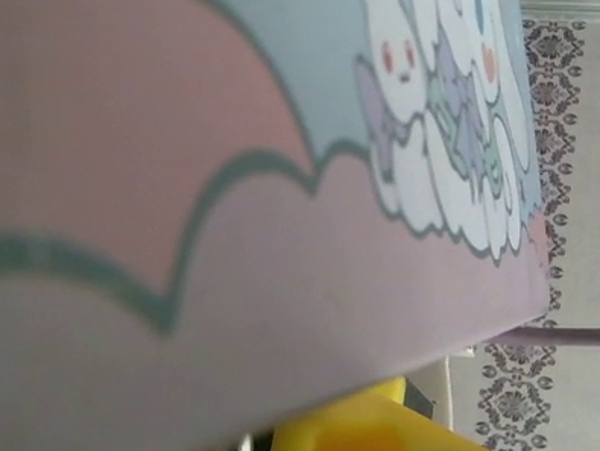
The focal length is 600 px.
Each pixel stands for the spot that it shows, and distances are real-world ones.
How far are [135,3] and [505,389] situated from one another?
0.704 meters

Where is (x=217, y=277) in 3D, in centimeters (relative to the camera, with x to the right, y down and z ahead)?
(-0.7, 0.4, 5.2)

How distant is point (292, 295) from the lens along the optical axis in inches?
2.43

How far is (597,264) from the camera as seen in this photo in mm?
687

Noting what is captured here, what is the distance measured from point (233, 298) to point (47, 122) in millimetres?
23

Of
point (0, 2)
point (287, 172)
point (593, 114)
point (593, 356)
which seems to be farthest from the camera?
point (593, 114)

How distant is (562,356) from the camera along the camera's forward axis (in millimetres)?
677

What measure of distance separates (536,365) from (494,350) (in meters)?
0.044

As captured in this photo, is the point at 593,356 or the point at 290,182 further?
the point at 593,356

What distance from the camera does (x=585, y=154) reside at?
0.711 metres

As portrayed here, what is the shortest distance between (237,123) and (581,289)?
70.6 cm

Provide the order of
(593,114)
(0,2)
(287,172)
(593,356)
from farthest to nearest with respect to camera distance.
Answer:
(593,114), (593,356), (287,172), (0,2)

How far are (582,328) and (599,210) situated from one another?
13.2 cm

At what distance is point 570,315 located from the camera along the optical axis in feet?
2.240

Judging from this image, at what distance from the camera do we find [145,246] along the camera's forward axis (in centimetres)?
4.6

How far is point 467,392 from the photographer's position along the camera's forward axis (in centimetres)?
68.9

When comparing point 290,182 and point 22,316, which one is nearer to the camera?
point 22,316

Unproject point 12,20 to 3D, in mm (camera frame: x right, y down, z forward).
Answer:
(-19, -14, 37)

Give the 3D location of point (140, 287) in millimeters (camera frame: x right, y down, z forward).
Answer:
(-12, 5, 45)

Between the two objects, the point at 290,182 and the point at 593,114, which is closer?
the point at 290,182

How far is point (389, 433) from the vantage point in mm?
74

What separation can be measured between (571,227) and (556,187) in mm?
47

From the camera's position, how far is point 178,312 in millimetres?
48
